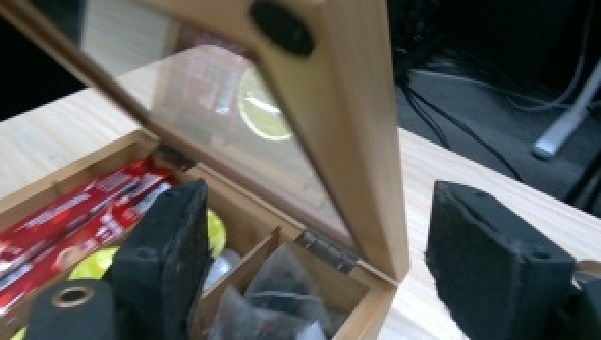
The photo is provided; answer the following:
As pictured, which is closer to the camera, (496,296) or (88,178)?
(496,296)

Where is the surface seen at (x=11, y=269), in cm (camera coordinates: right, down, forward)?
(-16.3, 5.6, 23.9)

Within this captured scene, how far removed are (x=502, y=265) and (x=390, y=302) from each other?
193mm

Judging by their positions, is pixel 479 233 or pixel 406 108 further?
pixel 406 108

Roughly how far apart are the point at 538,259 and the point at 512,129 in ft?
6.284

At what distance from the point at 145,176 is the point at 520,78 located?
1808mm

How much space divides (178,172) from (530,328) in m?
0.275

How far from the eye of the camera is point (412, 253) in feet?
1.240

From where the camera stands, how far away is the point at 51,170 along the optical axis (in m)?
0.407

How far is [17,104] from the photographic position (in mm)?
781

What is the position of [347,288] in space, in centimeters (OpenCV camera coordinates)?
(2.8, 7.0, 26.3)

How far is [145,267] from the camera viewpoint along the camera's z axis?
6.6 centimetres

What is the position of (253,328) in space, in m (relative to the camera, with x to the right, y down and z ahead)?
(-0.024, 0.082, 0.225)

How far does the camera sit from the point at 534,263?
0.221 feet

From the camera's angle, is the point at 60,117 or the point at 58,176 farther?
the point at 60,117

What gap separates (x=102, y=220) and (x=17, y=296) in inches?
2.39

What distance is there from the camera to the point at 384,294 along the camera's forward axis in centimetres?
25.0

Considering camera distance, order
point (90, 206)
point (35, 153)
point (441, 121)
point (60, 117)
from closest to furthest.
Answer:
point (90, 206) < point (35, 153) < point (60, 117) < point (441, 121)

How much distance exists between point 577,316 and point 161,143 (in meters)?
0.304

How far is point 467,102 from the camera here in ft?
6.307

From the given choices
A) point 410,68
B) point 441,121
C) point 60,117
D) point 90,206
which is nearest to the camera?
point 90,206

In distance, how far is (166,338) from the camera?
6.9 centimetres

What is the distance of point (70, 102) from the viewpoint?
493mm
